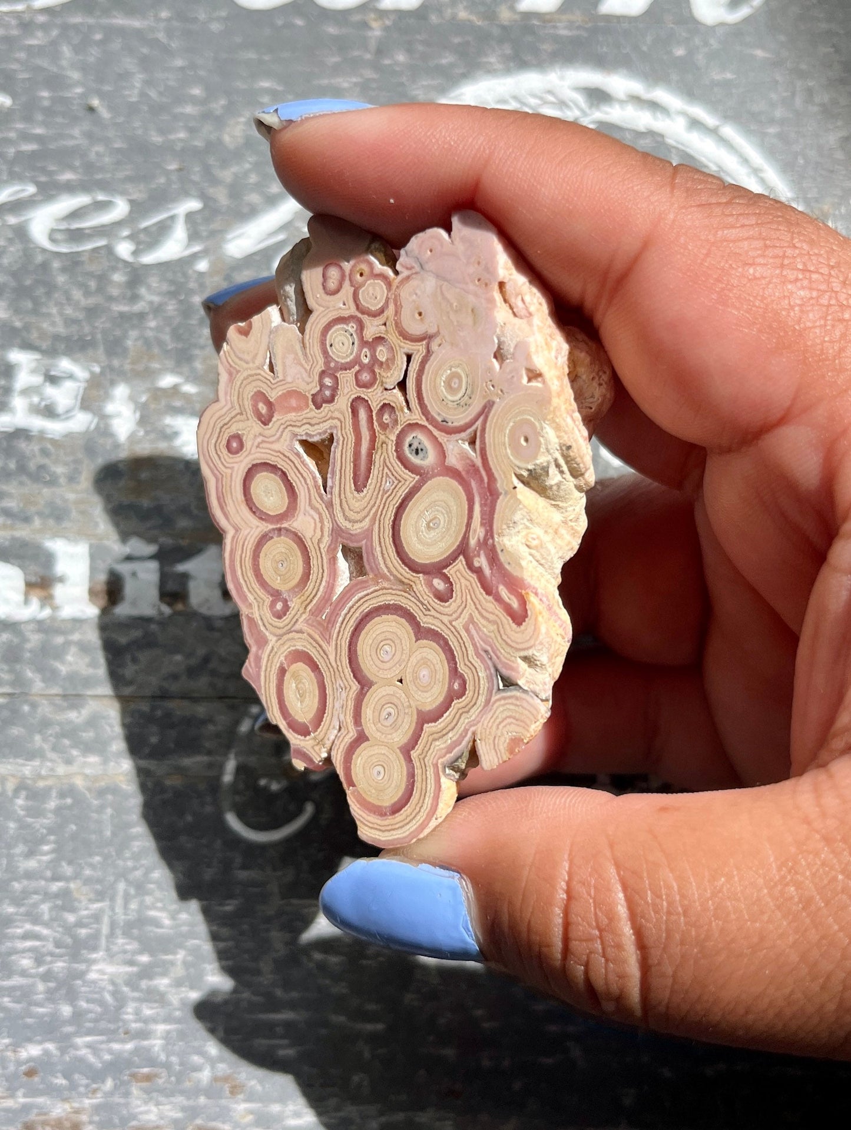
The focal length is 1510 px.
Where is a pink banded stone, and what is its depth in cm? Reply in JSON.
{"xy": [403, 507], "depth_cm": 15.8}
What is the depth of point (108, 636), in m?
0.202
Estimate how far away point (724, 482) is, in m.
0.172
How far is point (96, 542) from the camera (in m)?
0.205
